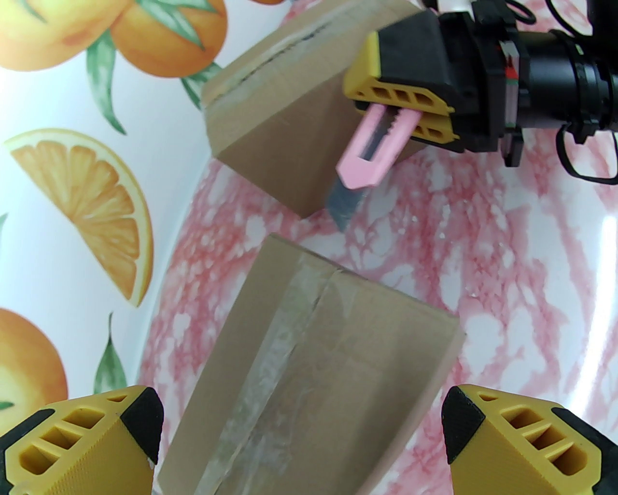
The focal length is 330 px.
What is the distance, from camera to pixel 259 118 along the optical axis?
10.22 inches

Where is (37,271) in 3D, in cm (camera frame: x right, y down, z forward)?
(-39.8, 3.4, 36.2)

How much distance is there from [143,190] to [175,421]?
0.383 metres

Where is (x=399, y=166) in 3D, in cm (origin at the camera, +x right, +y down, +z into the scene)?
(11.6, -9.7, 36.3)

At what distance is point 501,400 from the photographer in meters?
0.072

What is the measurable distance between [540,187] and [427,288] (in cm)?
17.0

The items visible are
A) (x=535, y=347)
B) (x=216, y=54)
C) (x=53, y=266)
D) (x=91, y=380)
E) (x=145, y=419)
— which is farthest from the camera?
(x=216, y=54)

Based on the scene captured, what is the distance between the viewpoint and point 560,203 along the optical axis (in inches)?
9.82

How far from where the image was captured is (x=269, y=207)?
448mm

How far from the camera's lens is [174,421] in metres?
0.428

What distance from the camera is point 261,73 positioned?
0.893 ft

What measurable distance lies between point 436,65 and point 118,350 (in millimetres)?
608

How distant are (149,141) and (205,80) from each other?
0.168 m

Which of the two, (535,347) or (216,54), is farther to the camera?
(216,54)

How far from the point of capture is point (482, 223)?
0.967ft

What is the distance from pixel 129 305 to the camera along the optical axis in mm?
512

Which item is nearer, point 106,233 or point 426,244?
point 426,244

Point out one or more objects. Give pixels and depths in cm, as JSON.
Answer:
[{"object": "grey blade", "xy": [340, 207], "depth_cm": 17.1}, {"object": "pink utility knife", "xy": [366, 160], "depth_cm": 16.1}]
